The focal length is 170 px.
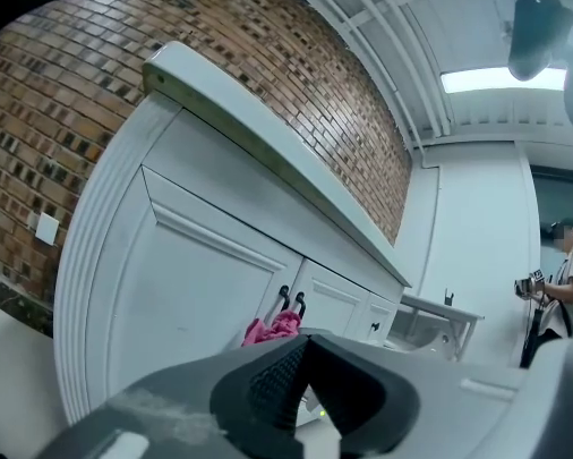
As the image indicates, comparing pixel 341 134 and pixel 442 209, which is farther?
pixel 442 209

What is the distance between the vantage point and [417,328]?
1092 mm

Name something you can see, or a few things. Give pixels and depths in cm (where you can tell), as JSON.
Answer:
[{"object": "cloth", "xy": [272, 328], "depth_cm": 23.5}, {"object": "person", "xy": [556, 282]}]

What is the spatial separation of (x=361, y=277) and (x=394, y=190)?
60.41 inches

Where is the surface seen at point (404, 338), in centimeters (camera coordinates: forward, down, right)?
(104.5, 88.4, 96.3)

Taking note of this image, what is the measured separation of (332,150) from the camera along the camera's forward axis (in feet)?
3.243

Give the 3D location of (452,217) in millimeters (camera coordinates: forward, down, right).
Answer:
(1306, -169, 1686)

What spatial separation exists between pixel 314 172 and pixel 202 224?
176mm

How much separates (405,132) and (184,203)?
2.534 metres

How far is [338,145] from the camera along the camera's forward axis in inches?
39.97

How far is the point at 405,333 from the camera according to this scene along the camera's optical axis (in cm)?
112.8

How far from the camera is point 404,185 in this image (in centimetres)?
172.5

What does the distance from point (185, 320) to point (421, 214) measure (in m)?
2.132

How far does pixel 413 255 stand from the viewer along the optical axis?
1.437m

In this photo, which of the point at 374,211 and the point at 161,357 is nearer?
the point at 161,357

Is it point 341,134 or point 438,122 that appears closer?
point 341,134

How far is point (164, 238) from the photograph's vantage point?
19.0 cm

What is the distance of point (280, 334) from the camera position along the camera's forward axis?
0.222 meters
